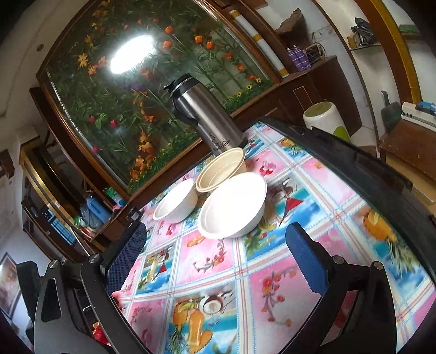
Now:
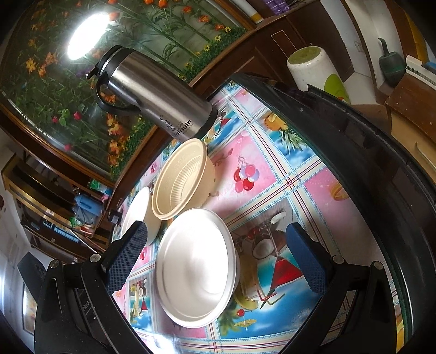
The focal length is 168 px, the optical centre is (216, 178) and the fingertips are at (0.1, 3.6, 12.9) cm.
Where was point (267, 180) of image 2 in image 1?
[280, 168]
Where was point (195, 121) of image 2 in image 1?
[232, 143]
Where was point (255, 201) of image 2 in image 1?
[273, 177]
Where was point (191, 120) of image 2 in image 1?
[230, 140]
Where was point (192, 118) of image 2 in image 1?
[230, 140]
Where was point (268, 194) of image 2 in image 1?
[281, 173]
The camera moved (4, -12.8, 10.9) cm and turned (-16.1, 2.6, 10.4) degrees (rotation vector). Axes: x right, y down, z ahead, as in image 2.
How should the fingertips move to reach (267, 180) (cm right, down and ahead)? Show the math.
In image 1: (280, 168)
Lens distortion: small
Corrected for the turn = (280, 168) rotated by (16.1, -2.6, -10.4) degrees = (268, 108)
Shift in y = 108 − 180 = -72 px
Pixels from centre = 108 − 178 = -70 px
Depth = (focal length × move down − pixels from centre × move ahead) / shift = (168 × (-12.8) − (-70) × 10.9) / (-72) = (-2150.4 − (-763)) / (-72) = -1387.4 / (-72) = 19.3 cm
Right of the camera ≈ 6.0 cm
Down from the camera ≈ 0.3 cm
From the fingertips = (right, down, depth) − fingertips = (6.0, 0.3, 19.3) − (0.1, 3.6, 12.9) = (5.9, -3.3, 6.4) cm
Between the fingers? no
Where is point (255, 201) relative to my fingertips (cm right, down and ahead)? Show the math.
In image 1: (273, 177)
Lens distortion: small
Corrected for the turn = (273, 177) rotated by (16.1, -2.6, -10.4) degrees = (262, 119)
Shift in y = 119 − 201 = -82 px
Pixels from centre = 119 − 178 = -59 px
Depth = (focal length × move down − pixels from centre × move ahead) / shift = (168 × (-12.8) − (-59) × 10.9) / (-82) = (-2150.4 − (-643.1)) / (-82) = -1507.3 / (-82) = 18.4 cm
Right of the camera ≈ 4.4 cm
Down from the camera ≈ 2.6 cm
From the fingertips = (right, down, depth) − fingertips = (4.4, 2.6, 18.4) − (0.1, 3.6, 12.9) = (4.3, -1.0, 5.5) cm
Between the fingers? no
